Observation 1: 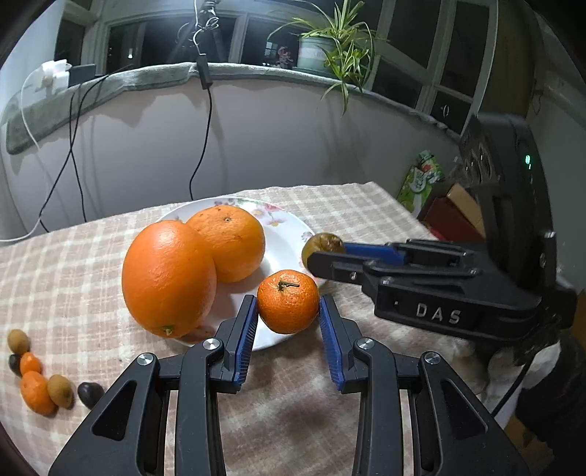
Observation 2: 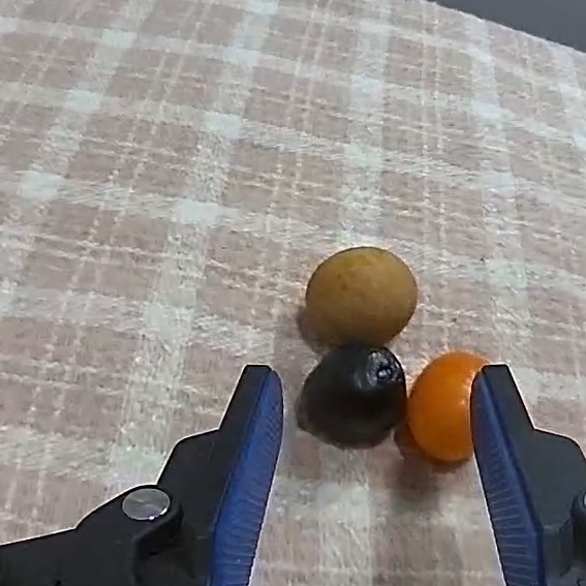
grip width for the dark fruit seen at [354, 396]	2.5 centimetres
